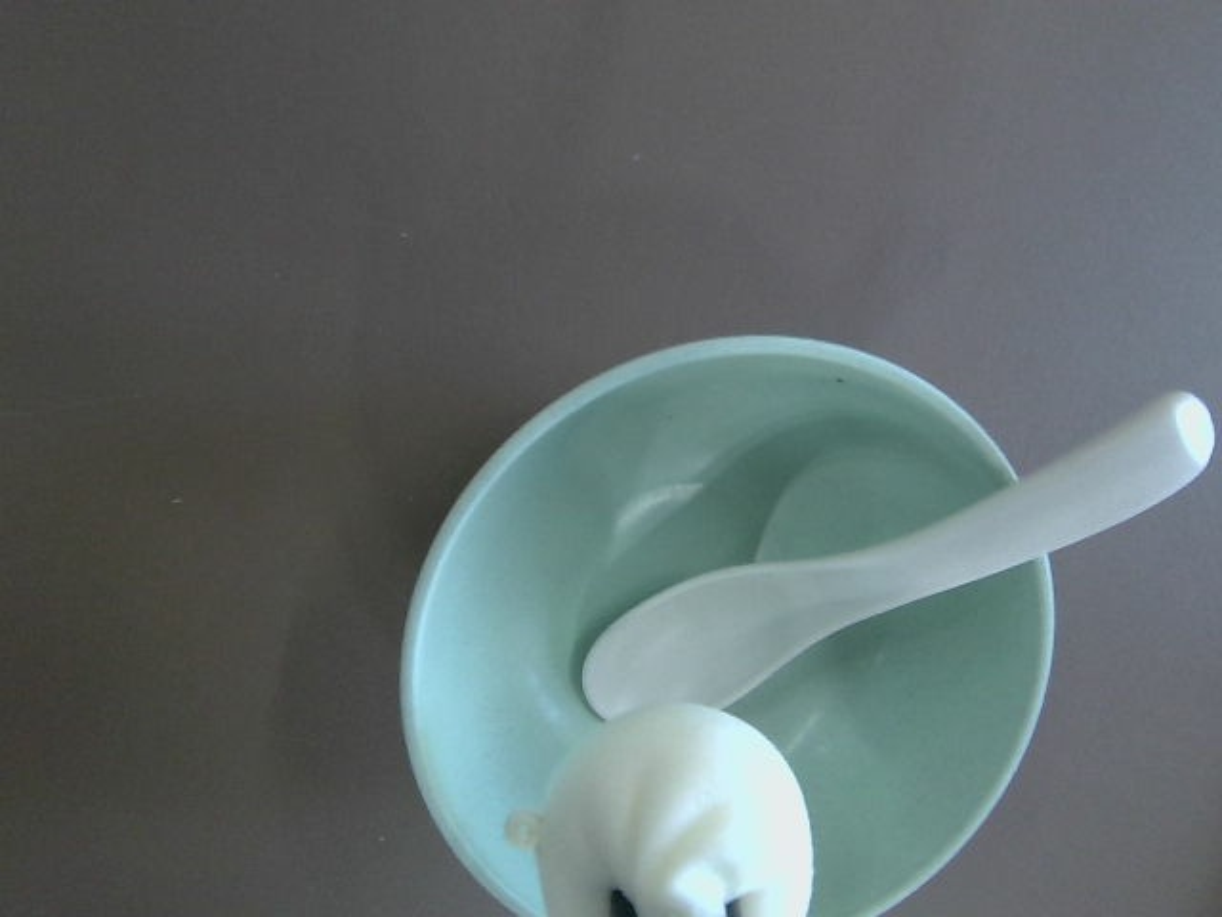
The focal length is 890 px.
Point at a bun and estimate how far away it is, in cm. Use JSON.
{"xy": [678, 822], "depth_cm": 12.4}
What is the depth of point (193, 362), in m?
0.197
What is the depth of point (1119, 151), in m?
0.223
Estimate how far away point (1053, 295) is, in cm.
22.8
